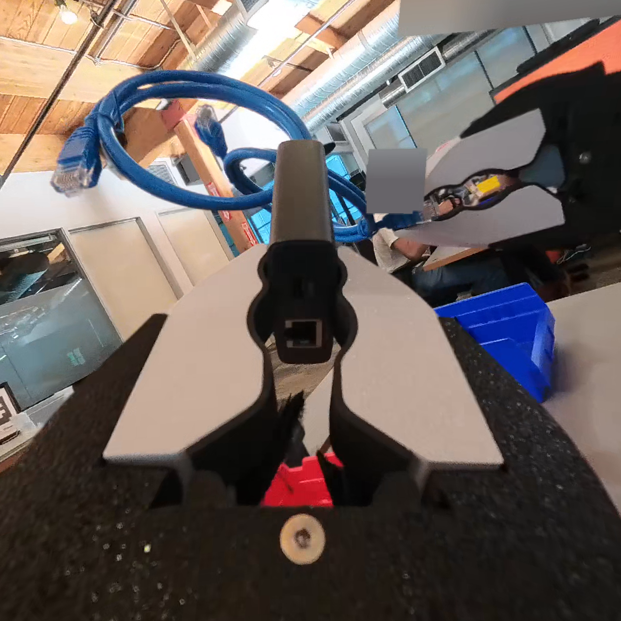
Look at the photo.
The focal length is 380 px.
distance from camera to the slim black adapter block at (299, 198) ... 10.7 cm
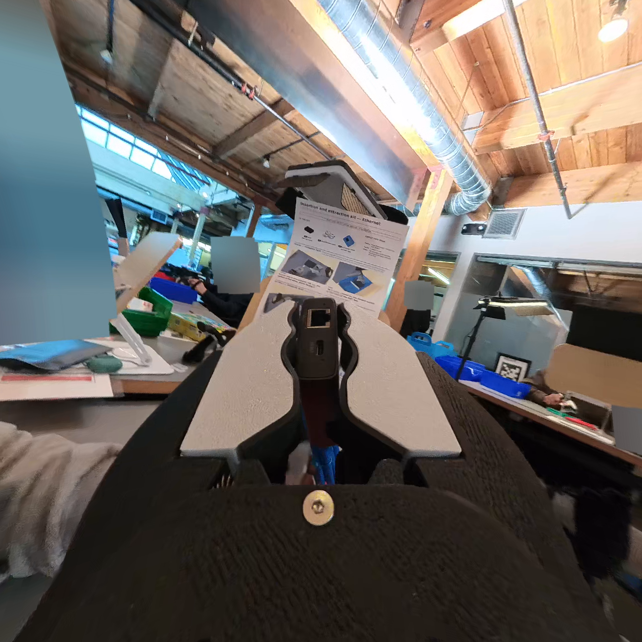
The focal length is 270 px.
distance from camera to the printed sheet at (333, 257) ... 69.2 cm
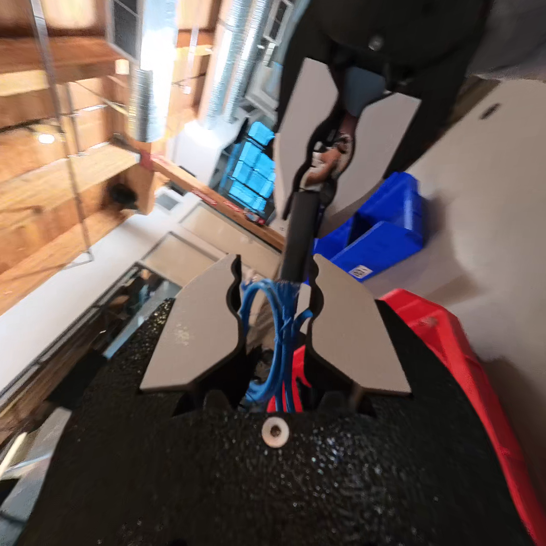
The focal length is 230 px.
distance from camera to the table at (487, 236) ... 32.6 cm
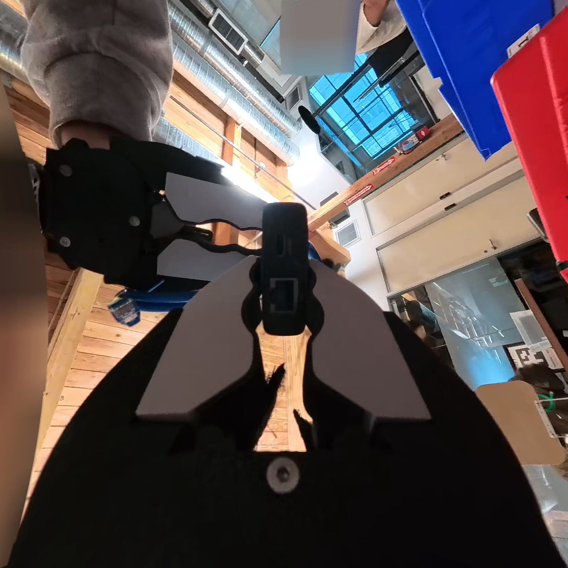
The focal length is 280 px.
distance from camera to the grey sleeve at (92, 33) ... 20.3 cm
